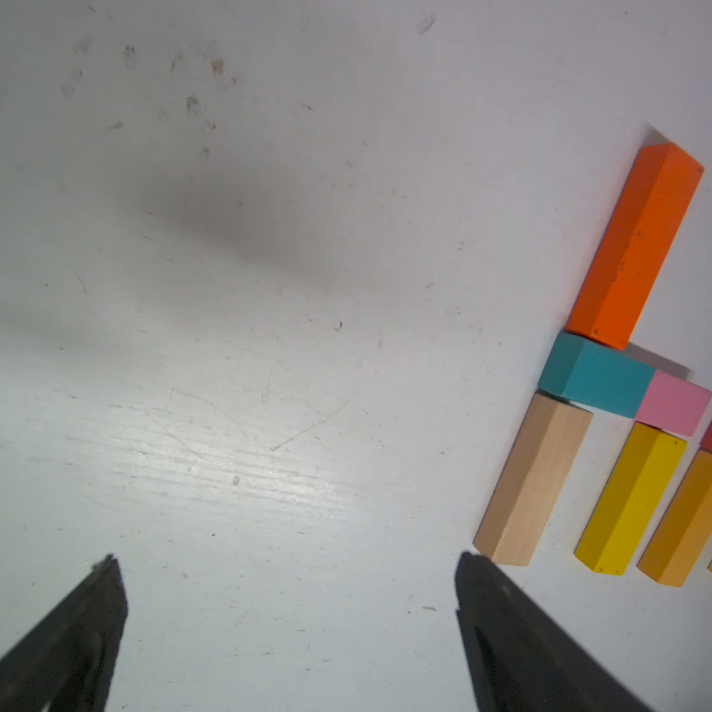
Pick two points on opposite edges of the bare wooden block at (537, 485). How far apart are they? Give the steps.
Physical span ≈ 3.3 cm
Opposite edges: (502, 470), (558, 494)
Span in the image = sqrt((558 - 502)^2 + (494 - 470)^2) = 61 px
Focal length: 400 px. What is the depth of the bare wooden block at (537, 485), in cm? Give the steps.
Distance = focal length * physical span / span in the image = 400 * 3.3 / 61 = 21.6 cm
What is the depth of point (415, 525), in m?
0.206
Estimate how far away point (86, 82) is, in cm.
12.4
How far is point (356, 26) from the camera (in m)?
0.141
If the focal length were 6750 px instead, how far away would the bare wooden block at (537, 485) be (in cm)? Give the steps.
Distance = focal length * physical span / span in the image = 6750 * 3.3 / 61 = 365.2 cm
